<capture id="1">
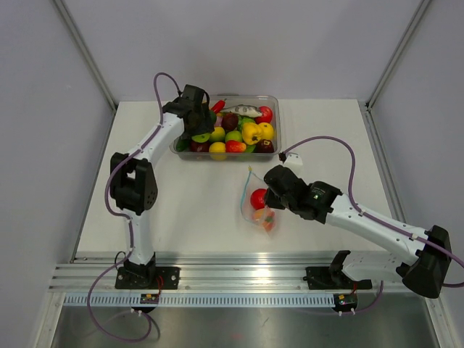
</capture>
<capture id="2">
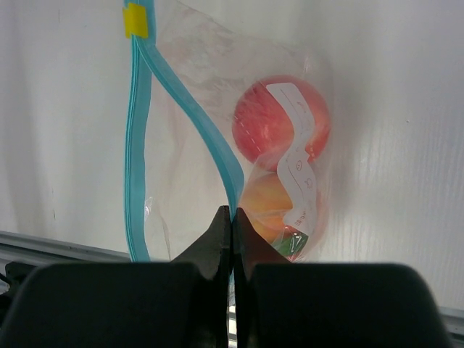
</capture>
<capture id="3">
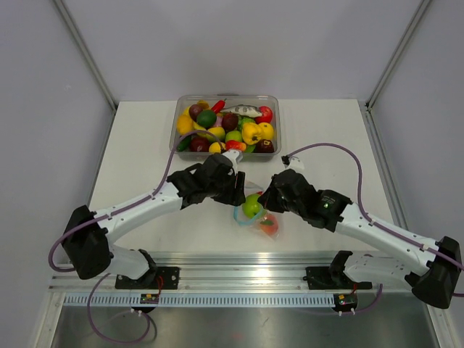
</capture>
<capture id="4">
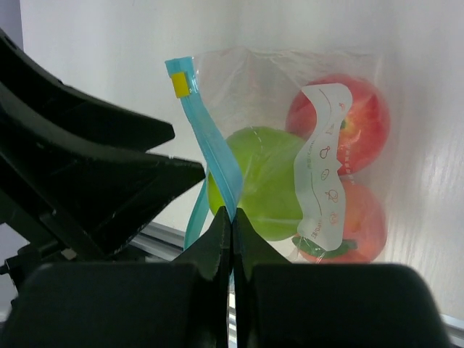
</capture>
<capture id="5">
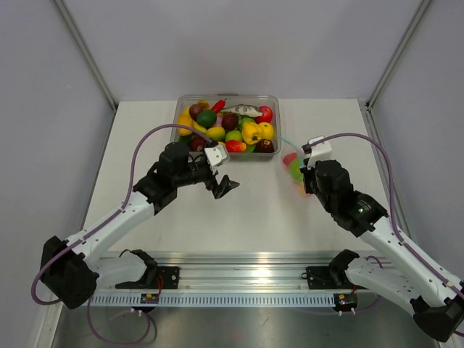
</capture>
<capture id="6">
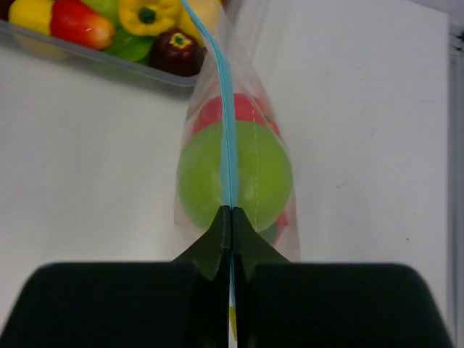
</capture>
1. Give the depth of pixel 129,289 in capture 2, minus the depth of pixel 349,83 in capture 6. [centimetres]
-43.4
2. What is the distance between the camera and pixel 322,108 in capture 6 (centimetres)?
44.6
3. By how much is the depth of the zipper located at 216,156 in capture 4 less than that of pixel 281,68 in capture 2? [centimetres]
14.0
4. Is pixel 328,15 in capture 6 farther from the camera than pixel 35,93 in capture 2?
Yep
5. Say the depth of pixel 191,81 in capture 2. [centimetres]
31.2
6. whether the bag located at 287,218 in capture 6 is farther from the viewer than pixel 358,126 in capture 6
Nope
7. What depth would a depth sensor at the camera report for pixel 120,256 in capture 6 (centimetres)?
34.4
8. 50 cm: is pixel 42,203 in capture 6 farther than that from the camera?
Nope
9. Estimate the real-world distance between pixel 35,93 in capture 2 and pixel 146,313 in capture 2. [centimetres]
48.5
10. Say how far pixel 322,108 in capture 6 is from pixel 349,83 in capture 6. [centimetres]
7.2
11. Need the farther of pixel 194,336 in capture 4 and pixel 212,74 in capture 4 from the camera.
pixel 212,74 in capture 4
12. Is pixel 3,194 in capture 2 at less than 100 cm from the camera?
Yep
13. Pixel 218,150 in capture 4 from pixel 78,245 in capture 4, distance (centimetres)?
8.6
